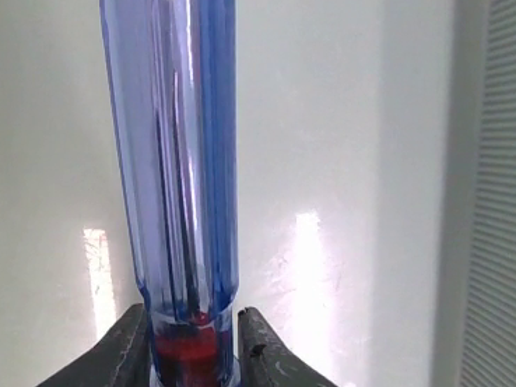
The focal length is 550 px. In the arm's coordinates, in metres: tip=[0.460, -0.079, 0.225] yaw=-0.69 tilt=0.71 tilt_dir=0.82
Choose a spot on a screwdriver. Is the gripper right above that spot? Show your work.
Screwdriver: pixel (167, 4)
Spot straight below the gripper: (195, 317)
Error right in the image ≈ -0.008 m
Error up in the image ≈ 0.065 m
Image right, in the arm's axes = (cos(yaw), sin(yaw)) = (cos(-0.69), sin(-0.69)) = (0.771, -0.637)
Image up, in the arm's axes = (-sin(yaw), cos(yaw)) = (0.637, 0.771)
Move = error right × image right + error up × image up = -0.008 × (0.771, -0.637) + 0.065 × (0.637, 0.771) = (0.035, 0.055) m
Target = tip + move = (0.460, -0.079) + (0.035, 0.055) = (0.495, -0.024) m
Length of the move = √(0.035² + 0.055²) = 0.065 m
Lined up (within 0.02 m)? 0.065 ≥ 0.02, so no
